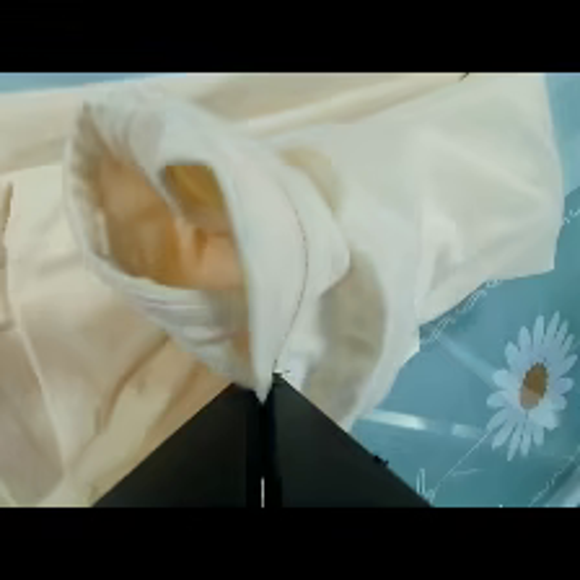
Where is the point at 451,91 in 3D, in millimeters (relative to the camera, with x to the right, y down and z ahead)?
(102, -117, 349)

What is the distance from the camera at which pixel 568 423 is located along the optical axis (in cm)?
52.5

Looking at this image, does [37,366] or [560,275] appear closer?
[37,366]

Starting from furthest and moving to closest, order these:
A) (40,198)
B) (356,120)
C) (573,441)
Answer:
(573,441)
(356,120)
(40,198)

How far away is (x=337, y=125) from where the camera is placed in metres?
0.31

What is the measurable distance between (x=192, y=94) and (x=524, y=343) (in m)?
0.32

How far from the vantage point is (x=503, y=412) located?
0.46 metres

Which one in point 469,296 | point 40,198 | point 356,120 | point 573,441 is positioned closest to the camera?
point 40,198

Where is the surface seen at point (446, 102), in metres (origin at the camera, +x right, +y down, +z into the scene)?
(0.098, -0.110, 0.347)

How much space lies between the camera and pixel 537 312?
0.46 metres

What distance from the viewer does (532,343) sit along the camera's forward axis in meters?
0.46

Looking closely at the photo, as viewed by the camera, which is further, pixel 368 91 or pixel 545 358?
pixel 545 358

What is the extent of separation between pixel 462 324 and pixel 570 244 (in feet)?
0.42

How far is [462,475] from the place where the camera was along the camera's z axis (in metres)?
0.45

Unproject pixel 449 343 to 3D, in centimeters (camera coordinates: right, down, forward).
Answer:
(11.6, 2.8, 40.4)

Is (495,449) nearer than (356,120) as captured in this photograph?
No

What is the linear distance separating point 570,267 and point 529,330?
62mm

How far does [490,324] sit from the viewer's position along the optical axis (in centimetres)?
42.7

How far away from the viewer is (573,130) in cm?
43.6

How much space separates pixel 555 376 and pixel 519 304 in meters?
0.09

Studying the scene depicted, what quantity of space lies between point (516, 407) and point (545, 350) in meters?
0.05

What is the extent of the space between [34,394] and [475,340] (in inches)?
11.35

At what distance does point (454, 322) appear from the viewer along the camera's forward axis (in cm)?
40.2
